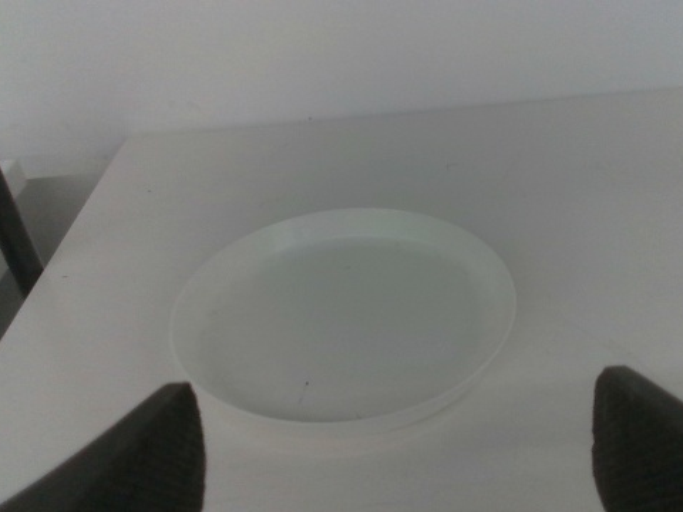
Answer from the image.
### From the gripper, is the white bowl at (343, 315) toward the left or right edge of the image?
Left

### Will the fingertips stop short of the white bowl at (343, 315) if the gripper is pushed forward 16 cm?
Yes

